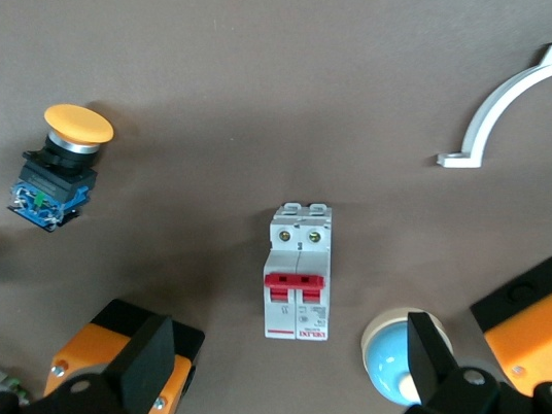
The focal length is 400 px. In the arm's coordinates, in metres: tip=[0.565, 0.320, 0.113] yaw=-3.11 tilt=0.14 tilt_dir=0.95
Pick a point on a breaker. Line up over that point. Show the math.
Breaker: at (297, 269)
Spot straight below the gripper: (305, 257)
Gap right in the picture ≈ -0.004 m
Gap up in the picture ≈ -0.004 m
Picture right, in the arm's axes = (cos(yaw), sin(yaw)) = (cos(-3.11), sin(-3.11)) = (-1.000, -0.032)
Picture up, in the arm's axes = (-sin(yaw), cos(yaw)) = (0.032, -1.000)
Move = gap right × picture right + gap up × picture up = -0.004 × (-1.000, -0.032) + (-0.004) × (0.032, -1.000) = (0.004, 0.004) m
New position = tip + move = (0.565, 0.320) + (0.004, 0.004) = (0.569, 0.324) m
Length of the move = √(0.004² + 0.004²) = 0.006 m
Lined up before moving (within 0.02 m)? 0.006 < 0.02, so yes
